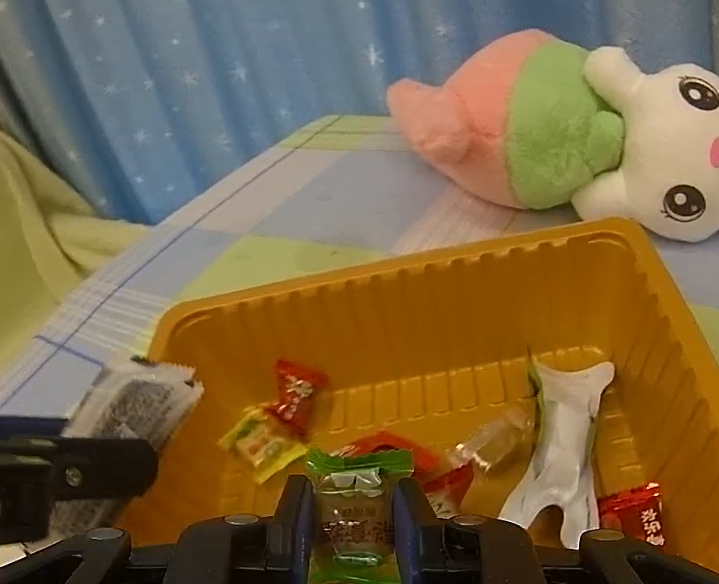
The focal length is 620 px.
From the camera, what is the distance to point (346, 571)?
132 mm

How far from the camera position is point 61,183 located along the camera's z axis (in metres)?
1.28

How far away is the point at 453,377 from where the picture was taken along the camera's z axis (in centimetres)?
34.6

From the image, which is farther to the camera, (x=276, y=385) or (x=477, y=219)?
(x=477, y=219)

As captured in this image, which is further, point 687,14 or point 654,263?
point 687,14

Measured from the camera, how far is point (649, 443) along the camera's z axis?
0.864 feet

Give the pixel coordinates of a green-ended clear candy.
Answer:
[354, 501]

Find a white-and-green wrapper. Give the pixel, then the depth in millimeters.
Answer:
(560, 451), 261 millimeters

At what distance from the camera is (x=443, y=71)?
0.70 metres

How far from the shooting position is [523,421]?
0.30 metres

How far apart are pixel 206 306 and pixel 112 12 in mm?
893

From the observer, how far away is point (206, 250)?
550 mm

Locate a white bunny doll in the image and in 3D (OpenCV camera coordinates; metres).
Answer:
[690, 149], at (0.212, -0.095, 0.357)

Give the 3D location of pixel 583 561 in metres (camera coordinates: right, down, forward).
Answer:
(0.033, 0.039, 0.082)

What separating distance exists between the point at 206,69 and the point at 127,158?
371mm

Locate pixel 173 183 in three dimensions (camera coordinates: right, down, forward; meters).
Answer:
(-0.365, -0.219, 1.194)

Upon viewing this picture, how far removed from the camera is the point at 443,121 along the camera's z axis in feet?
1.33

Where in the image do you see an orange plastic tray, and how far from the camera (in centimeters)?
(678, 380), 24.0 centimeters

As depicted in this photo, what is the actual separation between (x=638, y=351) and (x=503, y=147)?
0.612 feet

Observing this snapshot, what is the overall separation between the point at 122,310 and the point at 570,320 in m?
0.36

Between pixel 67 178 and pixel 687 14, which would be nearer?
pixel 687 14
